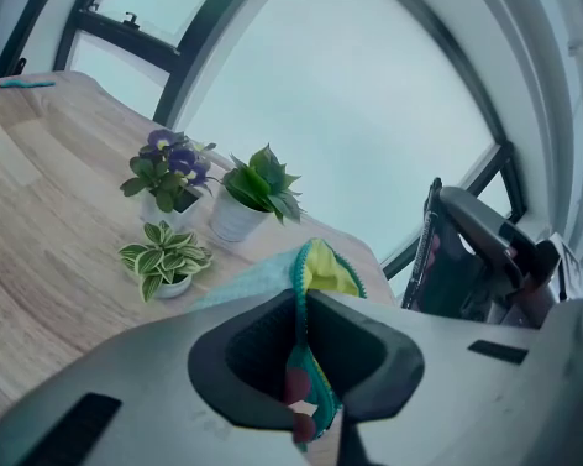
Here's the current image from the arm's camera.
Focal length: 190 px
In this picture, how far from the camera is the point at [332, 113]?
29.3 in
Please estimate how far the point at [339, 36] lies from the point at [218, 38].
20.9 in
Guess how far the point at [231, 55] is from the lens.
22.6 in
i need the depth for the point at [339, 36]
20.5 in
